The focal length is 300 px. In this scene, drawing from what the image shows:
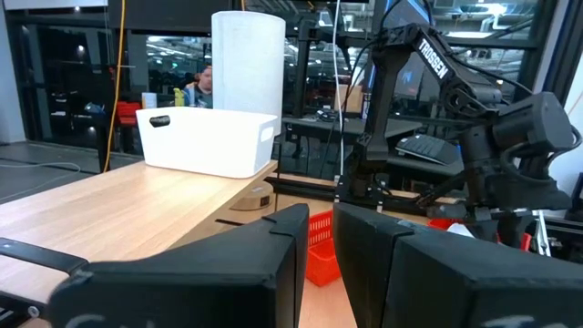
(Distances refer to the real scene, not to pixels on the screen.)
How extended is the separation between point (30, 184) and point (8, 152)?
1208 millimetres

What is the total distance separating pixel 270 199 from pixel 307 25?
111.9 cm

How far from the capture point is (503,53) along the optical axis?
2.28m

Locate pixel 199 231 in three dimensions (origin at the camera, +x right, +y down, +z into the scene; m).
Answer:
(-0.097, 0.066, 0.303)

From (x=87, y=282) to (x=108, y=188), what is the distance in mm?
398

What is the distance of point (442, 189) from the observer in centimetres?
67.1

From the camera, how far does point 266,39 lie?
56.6cm

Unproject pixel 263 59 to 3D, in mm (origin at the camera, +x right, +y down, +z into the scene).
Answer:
(-59, -211, 575)

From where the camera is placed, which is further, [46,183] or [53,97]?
[53,97]

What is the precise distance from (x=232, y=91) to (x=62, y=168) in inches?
135.09

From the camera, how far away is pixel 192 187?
40.1 centimetres

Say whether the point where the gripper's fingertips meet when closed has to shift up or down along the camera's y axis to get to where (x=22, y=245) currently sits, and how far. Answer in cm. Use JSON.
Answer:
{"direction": "down", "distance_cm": 3.4}

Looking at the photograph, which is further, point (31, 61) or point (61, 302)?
point (31, 61)

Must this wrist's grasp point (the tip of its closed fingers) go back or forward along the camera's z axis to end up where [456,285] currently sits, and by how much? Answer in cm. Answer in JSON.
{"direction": "back", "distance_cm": 7.1}

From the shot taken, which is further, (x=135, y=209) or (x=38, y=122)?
(x=38, y=122)

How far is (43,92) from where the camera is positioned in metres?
3.42

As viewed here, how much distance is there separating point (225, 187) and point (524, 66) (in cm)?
271.3

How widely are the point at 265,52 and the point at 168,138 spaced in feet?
0.85

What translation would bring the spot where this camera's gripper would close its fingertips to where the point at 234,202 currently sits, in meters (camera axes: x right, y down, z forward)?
(-0.088, 0.027, 0.276)

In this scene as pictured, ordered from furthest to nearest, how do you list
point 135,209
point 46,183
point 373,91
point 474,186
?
1. point 46,183
2. point 373,91
3. point 474,186
4. point 135,209

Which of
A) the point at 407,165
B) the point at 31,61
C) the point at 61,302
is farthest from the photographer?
the point at 31,61

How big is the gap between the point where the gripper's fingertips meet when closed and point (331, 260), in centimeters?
36.3

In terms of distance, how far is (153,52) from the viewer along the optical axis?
120.40 inches

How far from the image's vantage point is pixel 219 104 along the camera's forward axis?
0.60m

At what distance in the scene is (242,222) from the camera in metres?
0.70

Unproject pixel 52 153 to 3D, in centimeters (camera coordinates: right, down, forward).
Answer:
(-286.9, -16.9, 346.1)

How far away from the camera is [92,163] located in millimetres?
3263
